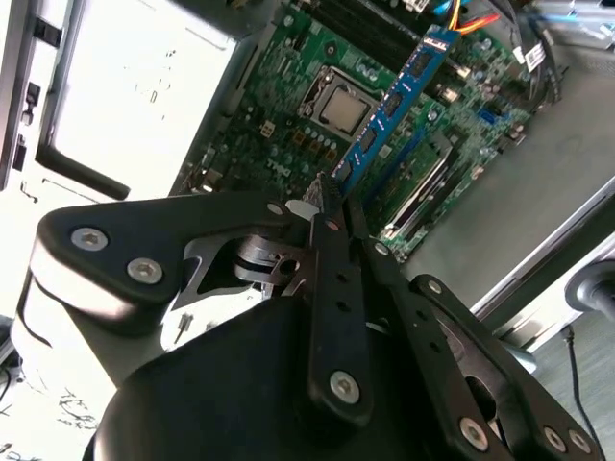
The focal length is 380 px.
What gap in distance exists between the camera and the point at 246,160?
15.29 inches

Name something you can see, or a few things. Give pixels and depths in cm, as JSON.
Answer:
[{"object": "ram", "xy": [394, 101], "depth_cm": 15.6}, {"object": "motherboard", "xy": [280, 126], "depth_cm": 36.9}]

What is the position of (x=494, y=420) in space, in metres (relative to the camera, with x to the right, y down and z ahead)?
(0.046, 0.047, 0.093)

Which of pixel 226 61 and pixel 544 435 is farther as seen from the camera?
pixel 226 61

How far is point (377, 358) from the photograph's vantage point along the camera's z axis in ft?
0.28

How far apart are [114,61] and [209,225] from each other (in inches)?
6.52

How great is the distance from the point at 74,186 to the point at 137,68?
0.09 m

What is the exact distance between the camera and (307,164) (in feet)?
1.27

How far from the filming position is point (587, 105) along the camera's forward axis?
30.7 centimetres

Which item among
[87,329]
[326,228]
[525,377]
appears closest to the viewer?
[87,329]

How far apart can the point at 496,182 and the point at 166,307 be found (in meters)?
0.36

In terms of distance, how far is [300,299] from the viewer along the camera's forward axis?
94 mm

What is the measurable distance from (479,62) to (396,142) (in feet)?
0.32

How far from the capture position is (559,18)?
0.820ft

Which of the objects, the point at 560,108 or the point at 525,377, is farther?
the point at 560,108

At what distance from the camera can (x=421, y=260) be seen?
42.2 centimetres

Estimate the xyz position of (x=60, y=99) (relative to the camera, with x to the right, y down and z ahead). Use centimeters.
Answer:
(-14.4, -7.5, 21.9)

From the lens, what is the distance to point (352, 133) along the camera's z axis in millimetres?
367
